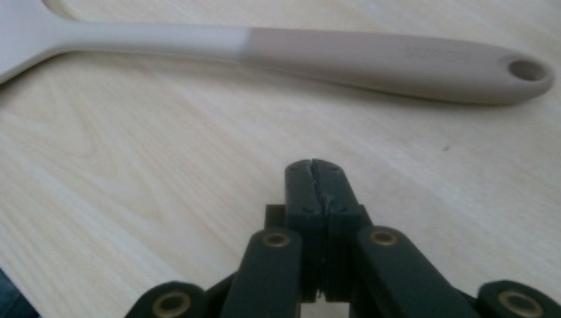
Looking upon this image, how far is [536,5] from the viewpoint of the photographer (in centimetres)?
14.7

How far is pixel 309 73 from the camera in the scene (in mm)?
143

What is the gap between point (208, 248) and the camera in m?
0.142

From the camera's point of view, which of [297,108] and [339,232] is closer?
[339,232]

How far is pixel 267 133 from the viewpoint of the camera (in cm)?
15.0

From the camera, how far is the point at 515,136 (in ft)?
0.445

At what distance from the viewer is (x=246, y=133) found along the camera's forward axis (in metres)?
0.151

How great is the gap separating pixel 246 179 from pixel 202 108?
42mm

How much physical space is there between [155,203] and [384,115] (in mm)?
111

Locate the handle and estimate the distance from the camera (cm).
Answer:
(384, 55), 13.2 cm

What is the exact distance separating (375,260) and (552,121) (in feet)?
0.411

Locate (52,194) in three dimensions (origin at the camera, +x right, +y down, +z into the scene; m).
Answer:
(-0.111, 0.018, 0.157)

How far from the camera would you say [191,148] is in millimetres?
153

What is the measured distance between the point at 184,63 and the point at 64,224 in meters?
0.097

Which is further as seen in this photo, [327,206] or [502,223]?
[502,223]

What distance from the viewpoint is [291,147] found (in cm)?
14.7

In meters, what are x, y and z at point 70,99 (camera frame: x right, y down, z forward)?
(-0.109, -0.031, 0.168)

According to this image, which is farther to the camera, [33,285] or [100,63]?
[100,63]
